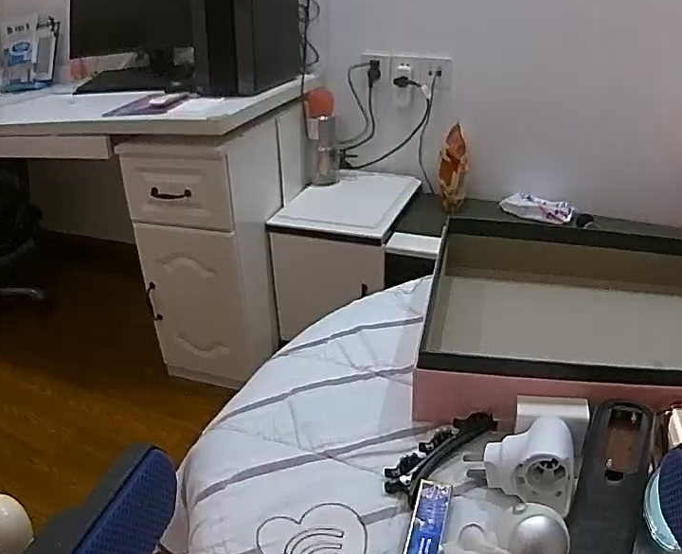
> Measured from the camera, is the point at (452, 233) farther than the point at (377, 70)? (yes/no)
no
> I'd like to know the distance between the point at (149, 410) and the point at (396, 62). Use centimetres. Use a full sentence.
The point at (149, 410) and the point at (396, 62) sit about 114 centimetres from each other.
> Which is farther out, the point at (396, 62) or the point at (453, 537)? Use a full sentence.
Between the point at (396, 62) and the point at (453, 537), the object deeper in the scene is the point at (396, 62).
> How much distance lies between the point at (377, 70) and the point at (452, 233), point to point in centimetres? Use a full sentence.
The distance separating the point at (377, 70) and the point at (452, 233) is roughly 109 centimetres.
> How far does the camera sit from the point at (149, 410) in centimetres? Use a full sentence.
Measured from the camera, the point at (149, 410) is 147 centimetres away.
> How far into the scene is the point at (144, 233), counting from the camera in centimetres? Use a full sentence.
The distance from the camera to the point at (144, 233) comes out to 137 centimetres.
